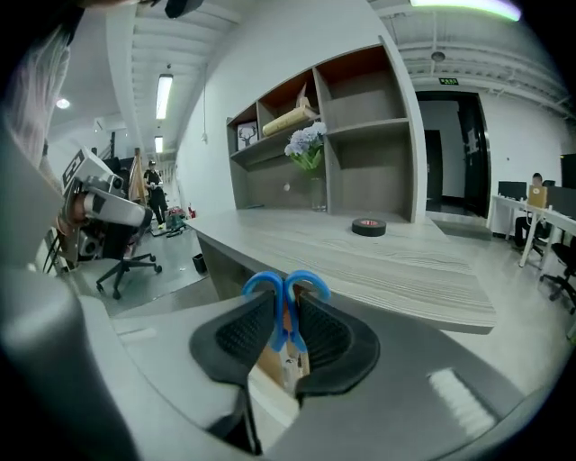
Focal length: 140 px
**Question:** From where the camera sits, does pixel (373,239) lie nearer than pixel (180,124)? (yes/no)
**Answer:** Yes

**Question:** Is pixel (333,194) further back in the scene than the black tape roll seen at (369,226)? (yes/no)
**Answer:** Yes

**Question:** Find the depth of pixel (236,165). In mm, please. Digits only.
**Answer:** 796

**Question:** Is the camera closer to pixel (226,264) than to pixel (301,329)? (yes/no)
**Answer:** No

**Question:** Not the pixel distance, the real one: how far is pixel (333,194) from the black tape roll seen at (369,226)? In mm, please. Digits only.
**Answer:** 226

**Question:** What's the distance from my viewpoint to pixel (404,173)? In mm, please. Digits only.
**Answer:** 354

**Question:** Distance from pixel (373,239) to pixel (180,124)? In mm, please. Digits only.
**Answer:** 4199

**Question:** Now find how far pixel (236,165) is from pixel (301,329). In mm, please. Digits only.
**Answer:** 907

